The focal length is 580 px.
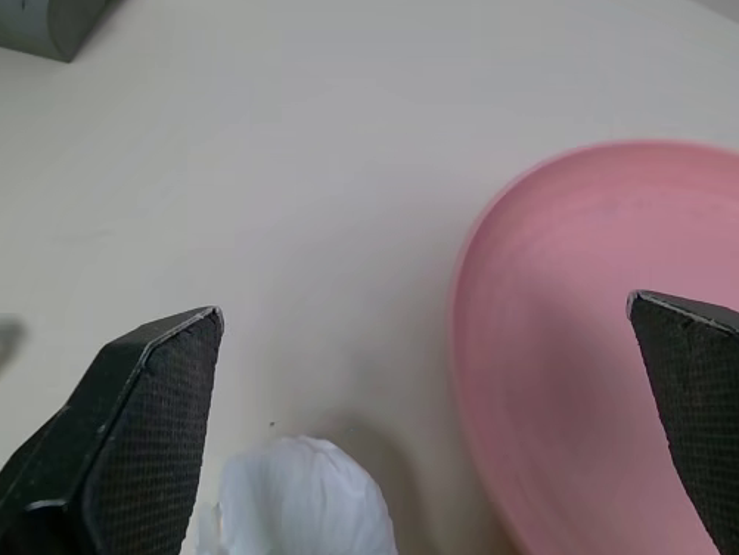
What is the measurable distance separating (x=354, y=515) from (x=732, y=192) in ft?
0.688

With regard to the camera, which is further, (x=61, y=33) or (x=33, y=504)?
(x=61, y=33)

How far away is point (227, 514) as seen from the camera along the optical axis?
120mm

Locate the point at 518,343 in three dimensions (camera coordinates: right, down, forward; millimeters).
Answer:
(44, 20, 174)

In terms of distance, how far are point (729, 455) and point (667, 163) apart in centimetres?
19.0

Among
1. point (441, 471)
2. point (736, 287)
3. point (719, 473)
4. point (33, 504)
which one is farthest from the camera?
point (736, 287)

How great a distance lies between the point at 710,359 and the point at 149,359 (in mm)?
74

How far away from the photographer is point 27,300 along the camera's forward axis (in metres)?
0.175

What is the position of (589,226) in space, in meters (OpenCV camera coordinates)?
(0.081, -0.019, 0.214)

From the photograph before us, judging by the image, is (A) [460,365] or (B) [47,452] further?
(A) [460,365]

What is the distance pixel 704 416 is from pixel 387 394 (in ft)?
0.320

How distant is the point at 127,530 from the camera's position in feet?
0.209

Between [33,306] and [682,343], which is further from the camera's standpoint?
[33,306]

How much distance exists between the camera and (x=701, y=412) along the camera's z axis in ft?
0.265

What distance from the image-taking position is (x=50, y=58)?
0.247m

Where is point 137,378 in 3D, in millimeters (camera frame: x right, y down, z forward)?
(-28, 12, 69)

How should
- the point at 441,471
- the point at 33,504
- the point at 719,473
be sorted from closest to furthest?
1. the point at 33,504
2. the point at 719,473
3. the point at 441,471

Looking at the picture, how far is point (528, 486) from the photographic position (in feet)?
0.472

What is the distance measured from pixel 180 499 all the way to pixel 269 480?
42 mm

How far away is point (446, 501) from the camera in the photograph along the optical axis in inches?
5.79

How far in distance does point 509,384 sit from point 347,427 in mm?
47

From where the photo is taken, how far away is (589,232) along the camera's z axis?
8.36 inches

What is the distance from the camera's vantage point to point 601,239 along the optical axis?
212 mm
